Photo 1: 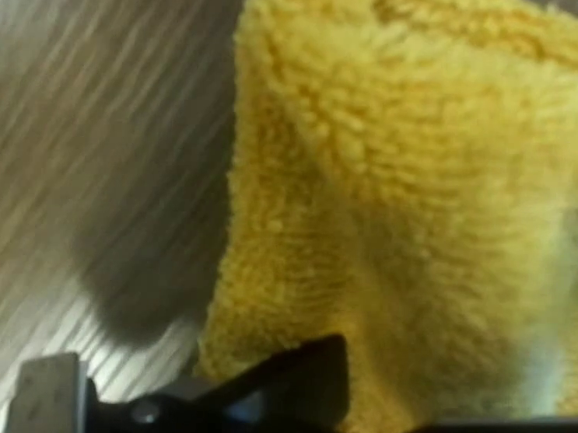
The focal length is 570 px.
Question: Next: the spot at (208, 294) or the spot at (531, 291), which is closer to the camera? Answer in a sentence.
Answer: Measured from the camera, the closer of the spot at (208, 294) and the spot at (531, 291) is the spot at (531, 291).

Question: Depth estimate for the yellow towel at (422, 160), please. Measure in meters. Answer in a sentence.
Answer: From where the picture was taken, the yellow towel at (422, 160) is about 0.105m away.

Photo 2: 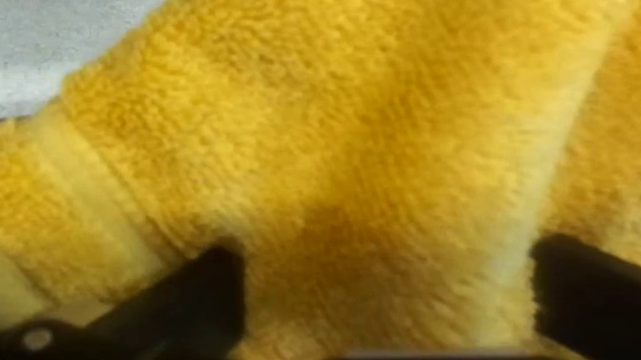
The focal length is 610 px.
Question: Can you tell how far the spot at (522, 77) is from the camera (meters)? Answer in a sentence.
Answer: The estimated depth of the spot at (522, 77) from the camera is 0.122m.

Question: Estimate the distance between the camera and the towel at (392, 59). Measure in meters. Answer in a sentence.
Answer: The towel at (392, 59) has a depth from the camera of 0.126m.

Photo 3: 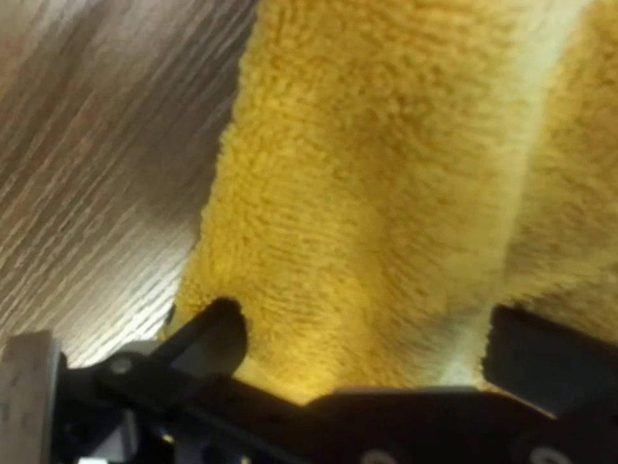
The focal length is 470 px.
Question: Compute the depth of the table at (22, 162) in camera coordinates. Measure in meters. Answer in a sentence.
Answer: The camera sees the table at (22, 162) at a depth of 0.129m.

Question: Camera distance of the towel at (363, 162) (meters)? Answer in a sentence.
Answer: From the lens, the towel at (363, 162) is about 0.118m away.

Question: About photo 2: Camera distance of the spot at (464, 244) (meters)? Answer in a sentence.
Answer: The photo places the spot at (464, 244) at a depth of 0.127m.

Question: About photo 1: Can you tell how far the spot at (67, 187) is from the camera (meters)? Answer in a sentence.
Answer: From where the picture was taken, the spot at (67, 187) is about 0.125m away.

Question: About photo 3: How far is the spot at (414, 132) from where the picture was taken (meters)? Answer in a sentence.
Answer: The spot at (414, 132) lies at roughly 0.111m from the camera.

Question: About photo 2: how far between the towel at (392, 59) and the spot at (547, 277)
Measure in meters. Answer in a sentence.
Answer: The segment joining the towel at (392, 59) and the spot at (547, 277) has a length of 0.057m.

